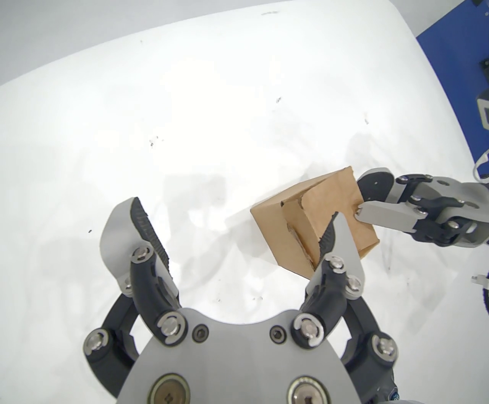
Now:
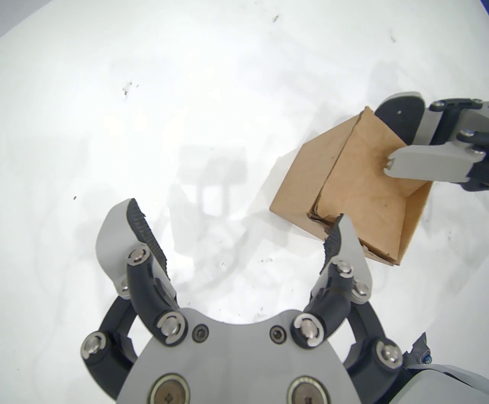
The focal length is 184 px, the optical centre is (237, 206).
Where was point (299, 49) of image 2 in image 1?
[295, 120]
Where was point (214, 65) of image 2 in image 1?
[226, 124]
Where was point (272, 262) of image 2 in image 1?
[261, 297]
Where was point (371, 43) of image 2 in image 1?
[351, 119]
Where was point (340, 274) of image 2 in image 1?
on the gripper
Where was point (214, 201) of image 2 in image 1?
[216, 239]
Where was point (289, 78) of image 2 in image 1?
[286, 141]
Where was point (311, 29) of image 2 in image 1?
[305, 104]
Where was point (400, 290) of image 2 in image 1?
hidden
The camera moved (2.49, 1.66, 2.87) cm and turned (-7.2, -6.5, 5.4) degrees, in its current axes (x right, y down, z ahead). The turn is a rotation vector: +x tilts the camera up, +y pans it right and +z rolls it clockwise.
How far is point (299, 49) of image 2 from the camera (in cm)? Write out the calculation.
Match in image 1: (295, 120)
Lens distortion: too large to triangulate
Depth ~ 19.3 cm
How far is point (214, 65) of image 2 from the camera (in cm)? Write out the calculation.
Match in image 1: (226, 124)
Lens distortion: too large to triangulate
Depth ~ 18.1 cm
